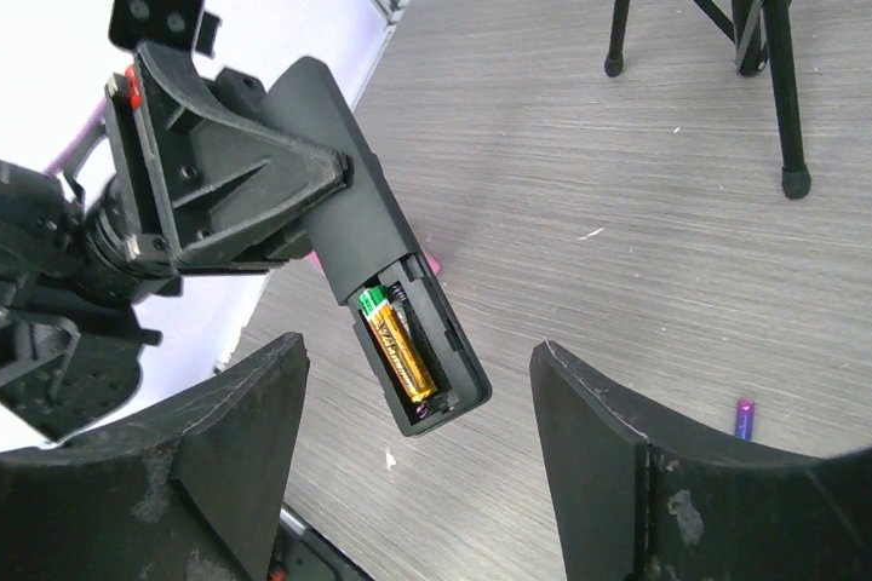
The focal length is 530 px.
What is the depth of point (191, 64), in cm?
24.2
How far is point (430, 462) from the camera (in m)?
0.494
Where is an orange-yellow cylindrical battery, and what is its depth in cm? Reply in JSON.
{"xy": [388, 329], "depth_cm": 18.1}
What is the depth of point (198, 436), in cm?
8.0
